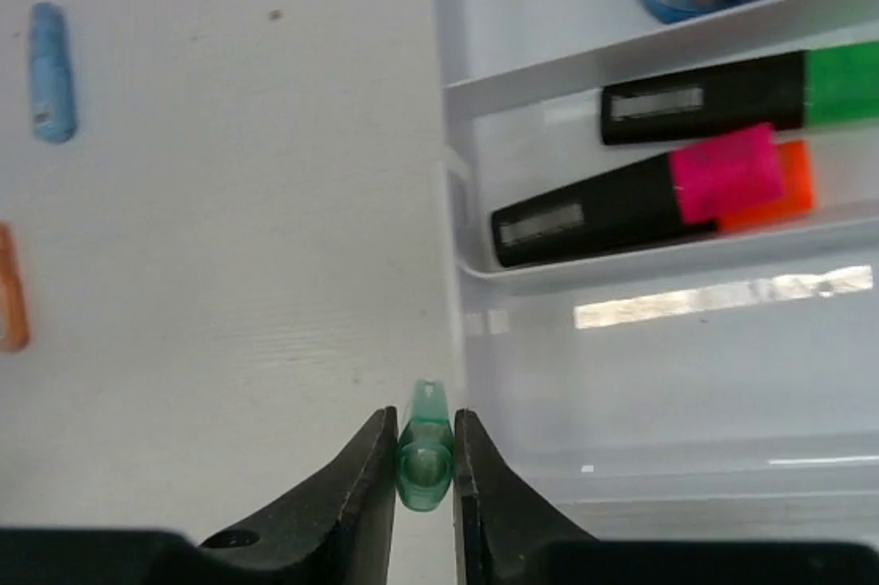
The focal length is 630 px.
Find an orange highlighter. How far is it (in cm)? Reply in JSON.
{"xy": [3, 314], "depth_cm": 38.8}
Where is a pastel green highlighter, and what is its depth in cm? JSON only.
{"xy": [426, 439], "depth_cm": 14.0}
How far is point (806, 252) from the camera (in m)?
0.231
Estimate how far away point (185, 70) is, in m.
0.349
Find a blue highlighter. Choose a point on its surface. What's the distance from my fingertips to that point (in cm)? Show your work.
Where the fingertips would meet: pixel (427, 426), depth: about 14.9 cm
Blue highlighter: pixel (50, 80), depth: about 37.3 cm
Forward = object depth - fingertip depth = 37.3 - 14.9 = 22.4 cm
Right of the fingertips: about -23.7 cm
Down from the fingertips: about -18.4 cm
Total distance = sqrt(forward^2 + right^2 + down^2) = sqrt(22.4^2 + (-23.7)^2 + (-18.4)^2) = 37.4 cm
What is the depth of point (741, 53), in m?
0.236
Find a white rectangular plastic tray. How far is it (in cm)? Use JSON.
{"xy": [737, 386], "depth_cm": 24.0}
